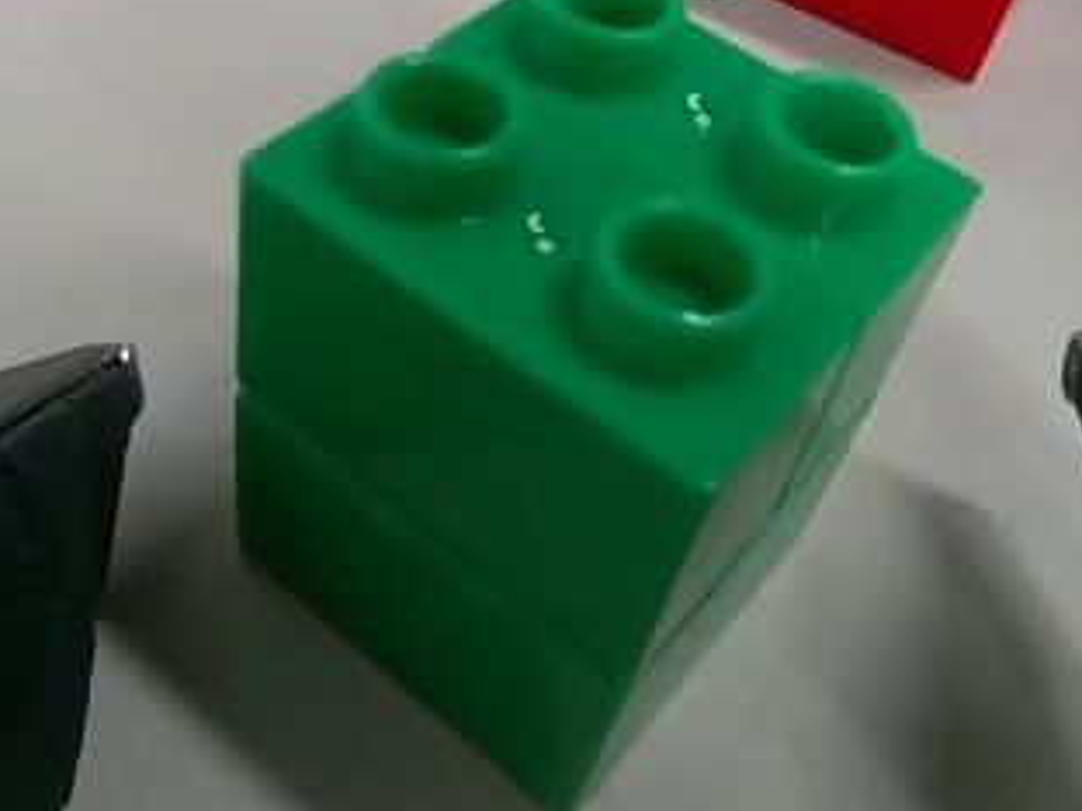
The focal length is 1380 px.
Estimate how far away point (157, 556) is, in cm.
10.2
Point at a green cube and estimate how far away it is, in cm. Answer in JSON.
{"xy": [584, 278], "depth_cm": 7.4}
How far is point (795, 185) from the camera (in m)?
0.08
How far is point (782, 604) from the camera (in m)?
0.10
